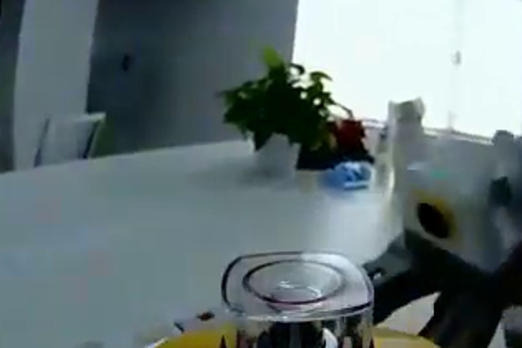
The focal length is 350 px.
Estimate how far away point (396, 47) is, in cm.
216.3
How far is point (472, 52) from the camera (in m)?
1.969
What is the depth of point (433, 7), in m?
2.013
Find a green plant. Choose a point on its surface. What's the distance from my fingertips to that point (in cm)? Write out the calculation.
Where the fingertips would meet: pixel (276, 315), depth ≈ 12.4 cm
Green plant: pixel (290, 102), depth ≈ 102.5 cm
Ahead = object depth − fingertip depth = 102.5 − 12.4 = 90.1 cm
Right of the fingertips ≈ 2.2 cm
Down from the fingertips ≈ -27.9 cm
Distance = √(ahead² + right² + down²) = √(90.1² + 2.2² + (-27.9)²) = 94.3 cm
